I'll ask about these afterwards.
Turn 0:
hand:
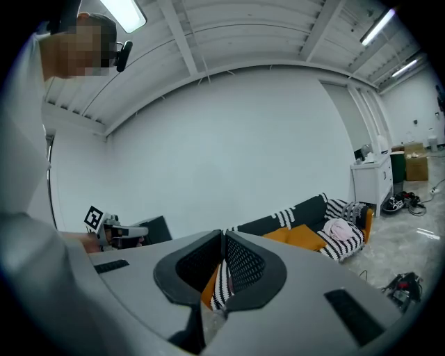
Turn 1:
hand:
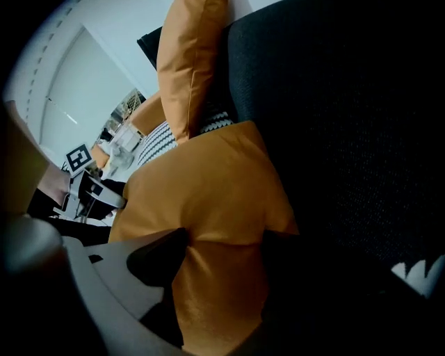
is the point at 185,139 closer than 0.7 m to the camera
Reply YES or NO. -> YES
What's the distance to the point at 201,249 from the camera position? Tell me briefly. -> Estimated at 0.083 m.
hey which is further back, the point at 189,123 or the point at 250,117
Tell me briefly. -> The point at 189,123 is the more distant one.
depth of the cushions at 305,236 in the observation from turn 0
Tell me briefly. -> 0.722 m or so.
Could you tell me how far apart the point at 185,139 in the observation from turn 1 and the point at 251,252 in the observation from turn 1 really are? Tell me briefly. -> It comes to 0.340 m.
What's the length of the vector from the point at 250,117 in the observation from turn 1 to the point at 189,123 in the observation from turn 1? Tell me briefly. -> About 0.174 m.
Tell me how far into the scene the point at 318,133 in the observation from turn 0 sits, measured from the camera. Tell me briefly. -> 1.104 m, roughly.
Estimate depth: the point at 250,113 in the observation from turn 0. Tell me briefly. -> Close to 1.155 m.
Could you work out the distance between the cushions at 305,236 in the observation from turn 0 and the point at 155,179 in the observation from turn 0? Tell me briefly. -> 1.764 m or so.
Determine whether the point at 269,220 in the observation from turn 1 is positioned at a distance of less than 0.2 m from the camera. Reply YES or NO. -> YES
